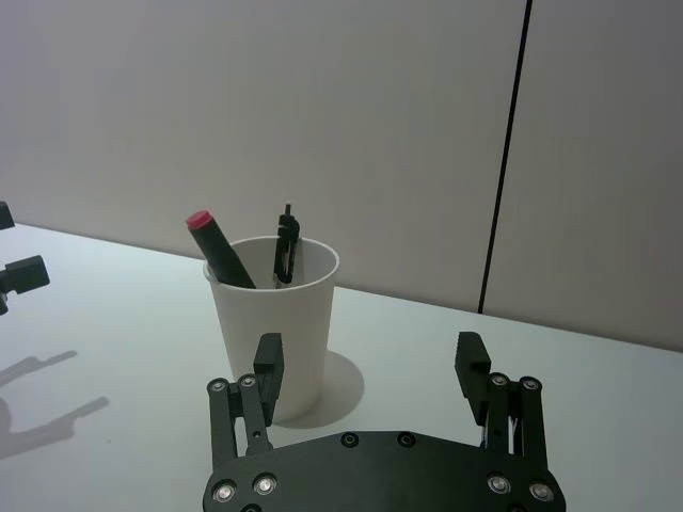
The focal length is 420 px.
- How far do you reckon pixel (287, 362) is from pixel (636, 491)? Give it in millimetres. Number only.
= 229
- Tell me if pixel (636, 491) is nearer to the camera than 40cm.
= yes
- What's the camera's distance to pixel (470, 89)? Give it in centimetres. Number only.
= 36.5
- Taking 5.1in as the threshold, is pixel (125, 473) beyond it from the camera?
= yes
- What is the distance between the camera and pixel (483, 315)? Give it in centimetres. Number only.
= 44.3
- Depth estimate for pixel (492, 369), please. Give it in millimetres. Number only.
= 353
